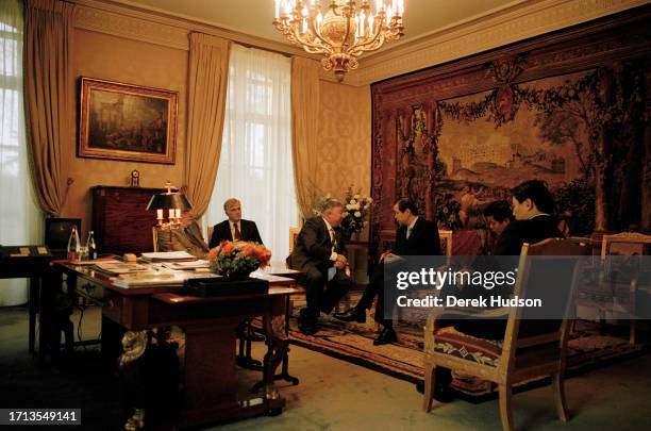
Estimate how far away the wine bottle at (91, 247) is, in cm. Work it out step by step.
Endpoints: (89, 230), (93, 259)
Actual size: about 23.7 cm
Size in pixels = sqrt((93 - 89)^2 + (259 - 230)^2) = 29 px
Focal length: about 530 px
Depth = focal length * actual size / size in pixels = 530 * 23.7 / 29 = 433.1 cm
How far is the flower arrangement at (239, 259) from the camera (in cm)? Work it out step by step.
Endpoints: (207, 257), (271, 257)
Actual size: about 37.9 cm
Size in pixels = 271 - 207 = 64 px
Depth = focal length * actual size / size in pixels = 530 * 37.9 / 64 = 313.9 cm
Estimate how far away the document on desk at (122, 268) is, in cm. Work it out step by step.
Endpoints: (95, 269), (149, 265)
Actual size: about 37.8 cm
Size in pixels = sqrt((149 - 95)^2 + (269 - 265)^2) = 54 px
Depth = focal length * actual size / size in pixels = 530 * 37.8 / 54 = 371.0 cm
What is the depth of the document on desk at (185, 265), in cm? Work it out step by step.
Endpoints: (161, 264), (209, 264)
Actual size: about 35.6 cm
Size in pixels = 209 - 161 = 48 px
Depth = focal length * actual size / size in pixels = 530 * 35.6 / 48 = 393.1 cm
